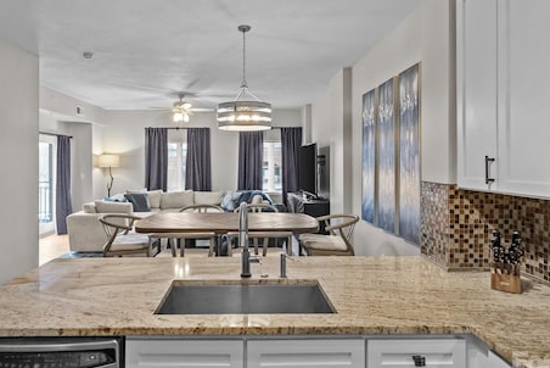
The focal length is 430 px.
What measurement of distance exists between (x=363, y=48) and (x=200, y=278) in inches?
131

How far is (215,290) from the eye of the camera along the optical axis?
1965 mm

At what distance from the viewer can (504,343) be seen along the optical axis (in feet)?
4.42

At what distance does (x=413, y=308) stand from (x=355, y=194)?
12.2 ft

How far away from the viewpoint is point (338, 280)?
77.5 inches

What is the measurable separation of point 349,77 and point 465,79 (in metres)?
3.52

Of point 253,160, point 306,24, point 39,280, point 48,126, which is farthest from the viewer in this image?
point 253,160

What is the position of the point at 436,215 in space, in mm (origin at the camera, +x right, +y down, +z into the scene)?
(837, 159, 2313)

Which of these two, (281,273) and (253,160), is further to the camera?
(253,160)

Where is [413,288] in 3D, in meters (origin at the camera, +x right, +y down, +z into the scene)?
(0.58, 0.44, 1.89)

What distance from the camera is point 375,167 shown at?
14.4 feet

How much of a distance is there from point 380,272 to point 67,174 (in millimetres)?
7469

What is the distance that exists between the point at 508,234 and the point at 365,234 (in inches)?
105

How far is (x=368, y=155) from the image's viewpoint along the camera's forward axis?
4.63 m

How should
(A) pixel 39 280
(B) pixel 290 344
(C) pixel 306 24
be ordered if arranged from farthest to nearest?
(C) pixel 306 24 > (A) pixel 39 280 > (B) pixel 290 344

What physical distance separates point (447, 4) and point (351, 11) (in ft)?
4.48

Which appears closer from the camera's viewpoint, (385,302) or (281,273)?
(385,302)

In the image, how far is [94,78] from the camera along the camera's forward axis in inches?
226

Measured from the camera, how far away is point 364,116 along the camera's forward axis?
188 inches

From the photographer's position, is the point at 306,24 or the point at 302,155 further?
the point at 302,155

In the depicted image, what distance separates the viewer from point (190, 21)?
11.5 ft

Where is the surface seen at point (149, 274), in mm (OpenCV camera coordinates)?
(-606, 433, 2047)

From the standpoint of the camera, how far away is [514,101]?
1.64 metres
